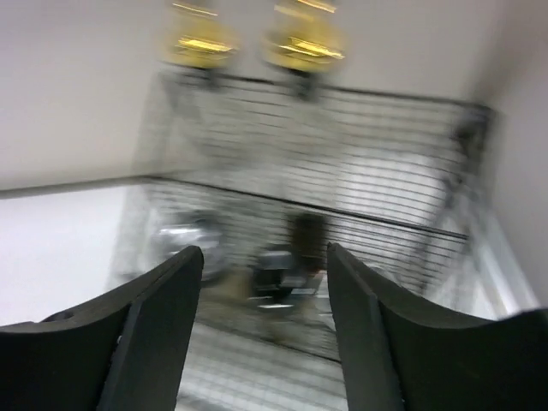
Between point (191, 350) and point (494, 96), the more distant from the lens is point (494, 96).
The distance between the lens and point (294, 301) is 10.4 inches.
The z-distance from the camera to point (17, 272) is 18.2 inches.
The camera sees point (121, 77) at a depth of 16.4 inches.
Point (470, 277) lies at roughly 16.4 inches from the camera.
